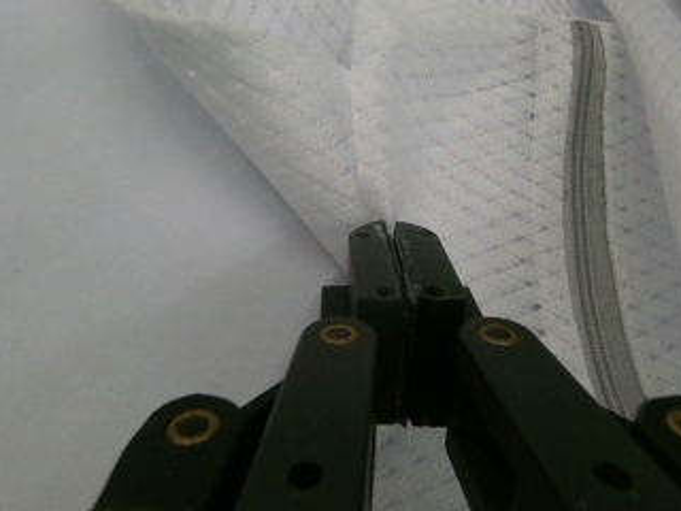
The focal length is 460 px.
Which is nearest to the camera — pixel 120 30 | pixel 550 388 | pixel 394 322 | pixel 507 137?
pixel 550 388

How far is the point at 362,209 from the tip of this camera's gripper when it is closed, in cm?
2.9

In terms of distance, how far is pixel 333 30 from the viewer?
15.8cm

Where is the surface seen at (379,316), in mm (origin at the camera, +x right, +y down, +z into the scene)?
(7, 11, 84)

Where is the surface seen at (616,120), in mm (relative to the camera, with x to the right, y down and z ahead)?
(107, -53, 178)

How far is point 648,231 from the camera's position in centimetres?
17.1

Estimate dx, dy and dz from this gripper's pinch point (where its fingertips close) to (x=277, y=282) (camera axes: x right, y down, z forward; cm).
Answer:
(-2.9, 0.6, 2.8)

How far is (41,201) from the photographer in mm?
127

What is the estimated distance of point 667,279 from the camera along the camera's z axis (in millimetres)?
167

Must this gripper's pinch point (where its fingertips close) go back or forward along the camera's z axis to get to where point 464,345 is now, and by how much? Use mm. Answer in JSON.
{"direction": "back", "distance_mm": 39}

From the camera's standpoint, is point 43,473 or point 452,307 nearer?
point 452,307

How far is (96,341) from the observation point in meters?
0.124

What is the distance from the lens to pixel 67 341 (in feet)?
0.403

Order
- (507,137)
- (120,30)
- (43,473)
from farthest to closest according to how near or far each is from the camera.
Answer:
(507,137) > (120,30) > (43,473)

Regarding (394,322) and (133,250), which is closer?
(394,322)

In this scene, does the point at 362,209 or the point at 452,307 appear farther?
the point at 362,209

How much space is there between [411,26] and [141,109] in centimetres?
9.6

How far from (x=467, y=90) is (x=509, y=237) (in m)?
0.057

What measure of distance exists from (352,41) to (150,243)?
95mm

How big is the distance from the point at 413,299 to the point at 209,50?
9.3 centimetres

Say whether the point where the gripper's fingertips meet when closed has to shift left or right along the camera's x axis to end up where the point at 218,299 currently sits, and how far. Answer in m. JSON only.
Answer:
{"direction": "left", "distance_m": 0.046}

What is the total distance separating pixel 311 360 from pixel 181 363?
71 mm

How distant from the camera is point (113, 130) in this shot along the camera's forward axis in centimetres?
13.5

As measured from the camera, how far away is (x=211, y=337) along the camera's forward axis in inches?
5.15

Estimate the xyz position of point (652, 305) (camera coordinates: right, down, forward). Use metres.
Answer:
(0.112, 0.018, 0.165)

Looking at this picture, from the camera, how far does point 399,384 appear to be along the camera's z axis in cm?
8.6

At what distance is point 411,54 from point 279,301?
0.098 metres
